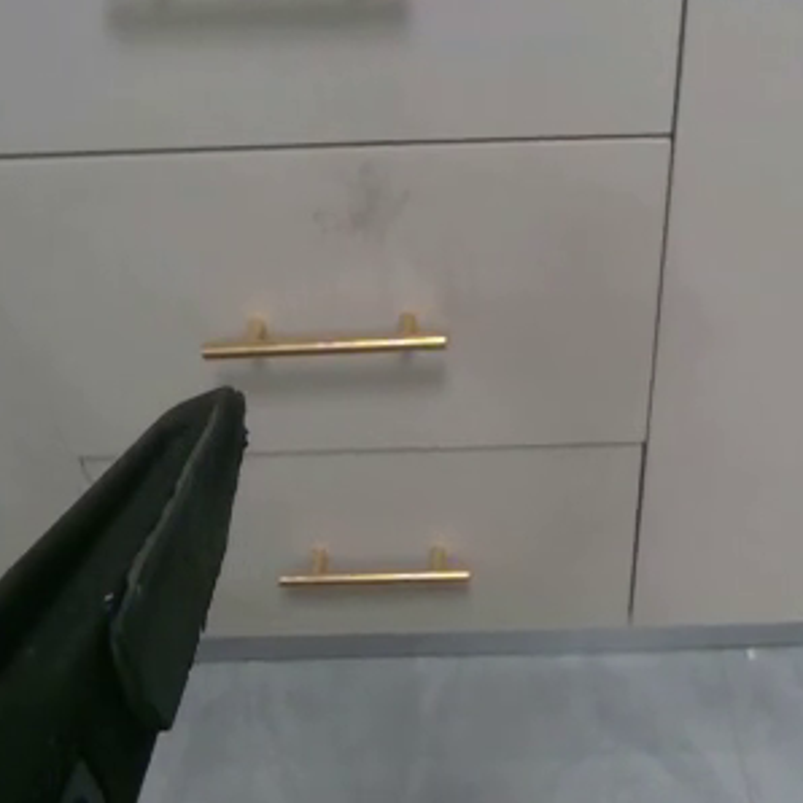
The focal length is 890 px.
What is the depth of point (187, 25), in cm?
44.1
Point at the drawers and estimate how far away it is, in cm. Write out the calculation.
Location: (308, 246)
Endpoints: (6, 304), (652, 293)
Size in the image = sqrt((652 - 6)**2 + (304 - 293)**2) = 646 px
Real size ~ 40.8 cm
Depth = focal length * real size / size in the image = 890 * 40.8 / 646 = 56.2 cm
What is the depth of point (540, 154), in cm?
48.9
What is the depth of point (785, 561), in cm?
73.7
